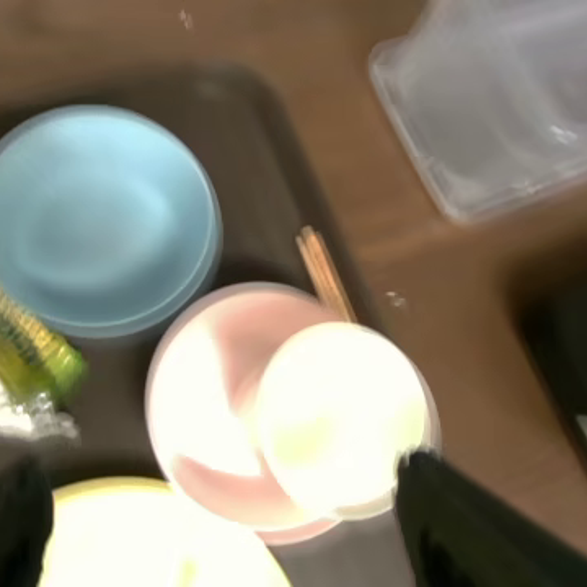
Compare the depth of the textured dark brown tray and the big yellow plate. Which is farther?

the textured dark brown tray

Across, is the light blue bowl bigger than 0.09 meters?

yes

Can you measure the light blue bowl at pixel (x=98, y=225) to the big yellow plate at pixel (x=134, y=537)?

approximately 0.171 meters

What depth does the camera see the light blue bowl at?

approximately 0.309 meters

